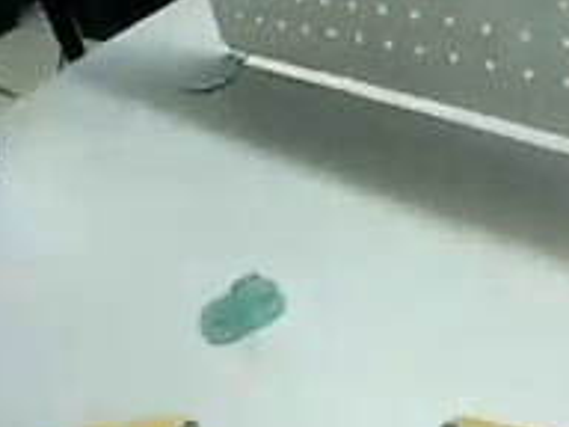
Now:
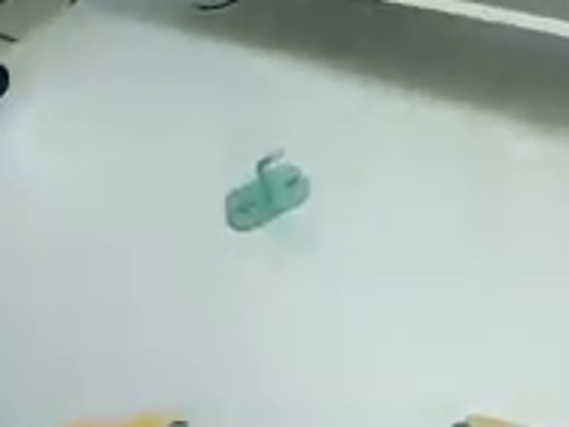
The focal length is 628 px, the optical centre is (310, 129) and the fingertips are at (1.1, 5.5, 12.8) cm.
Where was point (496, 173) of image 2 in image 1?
[472, 285]
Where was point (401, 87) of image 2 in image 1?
[382, 196]
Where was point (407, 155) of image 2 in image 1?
[384, 272]
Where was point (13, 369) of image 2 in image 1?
out of view
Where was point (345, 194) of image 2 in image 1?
[321, 302]
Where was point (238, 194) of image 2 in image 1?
[214, 307]
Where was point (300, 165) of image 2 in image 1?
[276, 280]
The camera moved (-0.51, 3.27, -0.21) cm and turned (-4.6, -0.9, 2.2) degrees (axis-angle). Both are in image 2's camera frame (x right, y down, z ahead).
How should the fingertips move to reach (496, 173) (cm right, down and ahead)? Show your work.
Same point in image 1: (472, 285)
Lens distortion: too large to triangulate
Depth by eye ≈ 30.0 cm
Right of the camera ≈ 9.2 cm
Down from the camera ≈ 2.2 cm
From the fingertips = (right, down, depth) - fingertips = (9.2, 2.2, 30.0) - (1.1, 5.5, 12.8) = (8.1, -3.3, 17.2) cm
Is that point where the fingertips would close? no
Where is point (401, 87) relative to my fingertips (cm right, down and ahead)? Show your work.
Same point in image 1: (382, 196)
Lens distortion: small
Without the rotation = (382, 196) rotated by (4.6, 0.9, -2.2) degrees = (393, 142)
Shift in y = 142 - 87 = 55 px
Pixels from centre = 142 - 129 = 13 px
Depth = (focal length * move down - pixels from centre * move ahead) / shift = (628 * 3.27 - 13 * (-0.21)) / 55 = (2053.56 - (-2.73)) / 55 = 2056.29 / 55 = 37.4 cm
Right of the camera = (x - centre x) * depth / focal length = (401 - 310) * 37.4 / 628 = 5.4 cm
Down from the camera = (y - centre y) * depth / focal length = (87 - 129) * 37.4 / 628 = -2.5 cm
From the fingertips = (right, down, depth) - fingertips = (5.4, -2.5, 37.4) - (1.1, 5.5, 12.8) = (4.3, -8.0, 24.6) cm
Is that point where the fingertips would close? no
